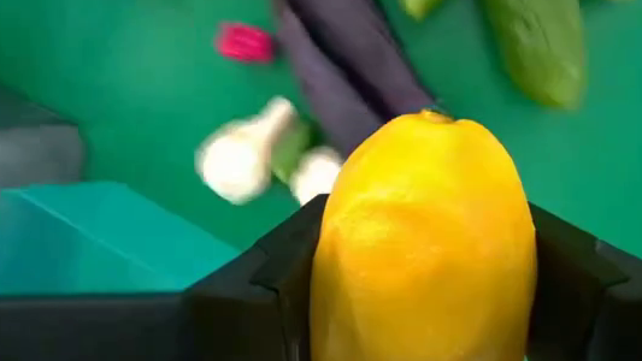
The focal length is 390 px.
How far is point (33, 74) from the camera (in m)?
0.302
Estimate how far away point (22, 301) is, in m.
0.036
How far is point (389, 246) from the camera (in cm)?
7.1
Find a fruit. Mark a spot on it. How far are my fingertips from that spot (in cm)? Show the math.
Where the fingertips would meet: at (404, 215), depth ≈ 10.9 cm
Fruit: at (424, 272), depth ≈ 7.0 cm
Forward = object depth - fingertip depth = 7.0 - 10.9 = -3.9 cm
Right of the fingertips ≈ 0.0 cm
Down from the fingertips ≈ 0.4 cm
Distance = √(forward² + right² + down²) = √((-3.9)² + 0.0² + 0.4²) = 3.9 cm
